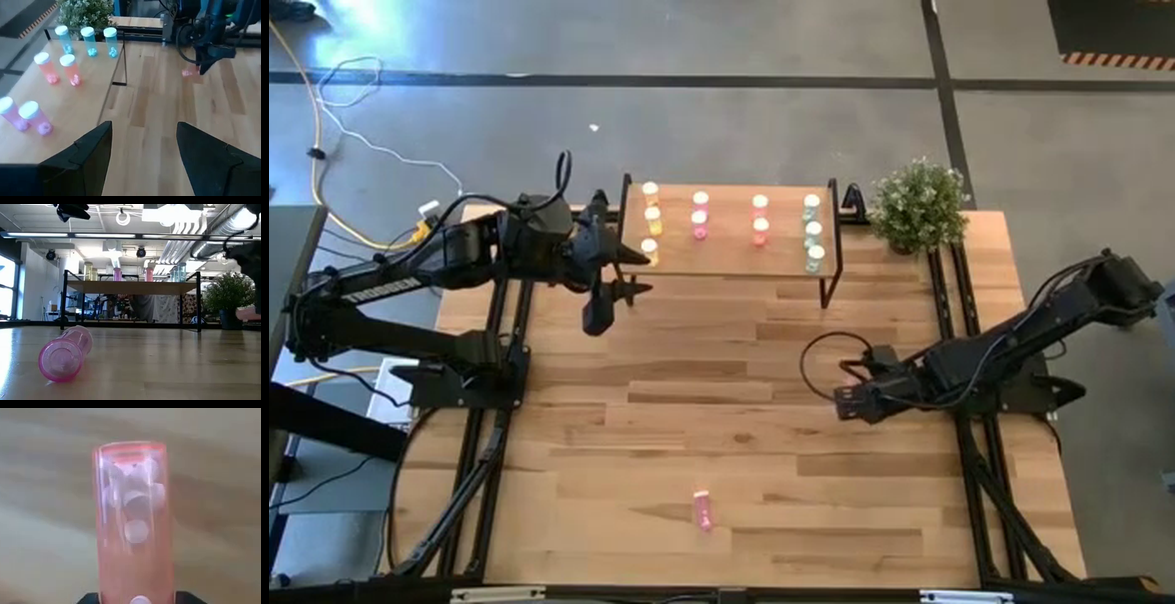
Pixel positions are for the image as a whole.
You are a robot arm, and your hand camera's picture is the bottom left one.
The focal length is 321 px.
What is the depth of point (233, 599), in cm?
13.7
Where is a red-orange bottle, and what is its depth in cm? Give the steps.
Location: (135, 561)
Endpoints: (98, 556), (170, 553)
Apparent span = √((170 - 98)² + (556 - 553)²) = 72 px
True span ≈ 2.2 cm
Depth = focal length × true span / apparent span = 321 × 2.2 / 72 = 9.8 cm
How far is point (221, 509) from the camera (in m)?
0.132
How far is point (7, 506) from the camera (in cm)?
16.4
